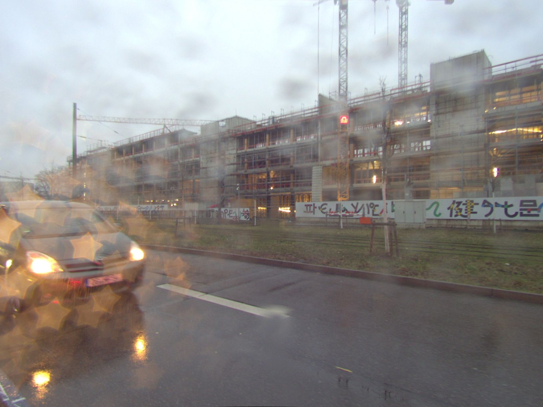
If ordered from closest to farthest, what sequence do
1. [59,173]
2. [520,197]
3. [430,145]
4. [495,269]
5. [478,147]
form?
[495,269]
[59,173]
[520,197]
[478,147]
[430,145]

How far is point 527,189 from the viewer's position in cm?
3096

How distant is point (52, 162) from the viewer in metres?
29.2

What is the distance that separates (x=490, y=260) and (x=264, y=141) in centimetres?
5908

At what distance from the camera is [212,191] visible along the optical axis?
69.5 meters

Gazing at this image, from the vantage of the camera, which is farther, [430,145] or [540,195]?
[430,145]

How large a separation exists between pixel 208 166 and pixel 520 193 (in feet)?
175

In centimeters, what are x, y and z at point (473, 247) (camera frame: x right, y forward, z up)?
(854, 1463, -180)

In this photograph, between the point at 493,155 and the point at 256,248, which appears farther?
the point at 493,155

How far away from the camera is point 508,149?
36.7 m

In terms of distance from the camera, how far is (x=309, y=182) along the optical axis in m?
52.2

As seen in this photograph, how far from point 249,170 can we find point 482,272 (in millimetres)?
61618

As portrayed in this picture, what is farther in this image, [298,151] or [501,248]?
[298,151]

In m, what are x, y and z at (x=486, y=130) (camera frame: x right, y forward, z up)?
(23.19, 37.50, 7.71)

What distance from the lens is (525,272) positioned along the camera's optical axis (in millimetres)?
8238

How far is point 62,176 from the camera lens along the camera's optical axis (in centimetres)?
2970

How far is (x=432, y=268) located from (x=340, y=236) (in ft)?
43.2

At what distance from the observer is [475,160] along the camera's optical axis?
39623mm

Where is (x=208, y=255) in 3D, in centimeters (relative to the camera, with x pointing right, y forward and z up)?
(-187, 992, -149)

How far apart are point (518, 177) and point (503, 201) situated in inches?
266

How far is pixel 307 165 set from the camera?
54.6 m

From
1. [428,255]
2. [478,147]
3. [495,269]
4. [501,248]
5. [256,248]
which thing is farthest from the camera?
[478,147]

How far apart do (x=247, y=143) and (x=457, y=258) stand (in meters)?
55.5
